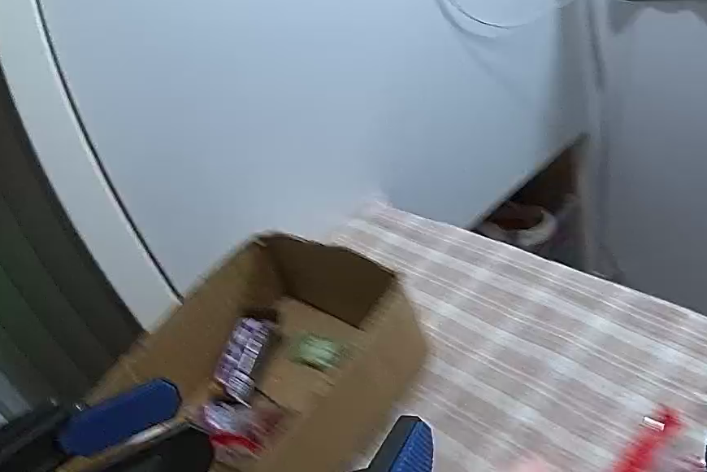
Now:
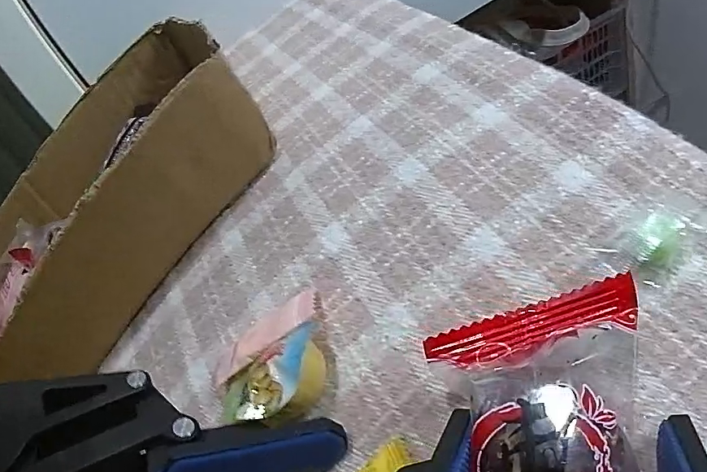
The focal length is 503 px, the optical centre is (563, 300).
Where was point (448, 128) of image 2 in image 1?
[576, 334]
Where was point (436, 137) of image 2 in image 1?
[573, 343]
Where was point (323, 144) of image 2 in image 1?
[474, 350]
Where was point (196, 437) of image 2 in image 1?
on the gripper
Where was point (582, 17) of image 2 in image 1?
[546, 215]
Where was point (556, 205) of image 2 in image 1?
[671, 374]
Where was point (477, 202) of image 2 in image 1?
[620, 379]
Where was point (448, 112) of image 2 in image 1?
[570, 323]
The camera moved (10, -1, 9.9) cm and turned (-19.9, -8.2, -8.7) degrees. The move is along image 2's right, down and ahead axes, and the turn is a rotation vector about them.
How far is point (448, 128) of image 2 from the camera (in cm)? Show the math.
Same point in image 1: (576, 334)
Lens distortion: too large to triangulate
Depth by eye ≈ 18.7 cm
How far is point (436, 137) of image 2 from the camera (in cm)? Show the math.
Same point in image 1: (573, 343)
Lens distortion: too large to triangulate
Depth by eye ≈ 18.5 cm
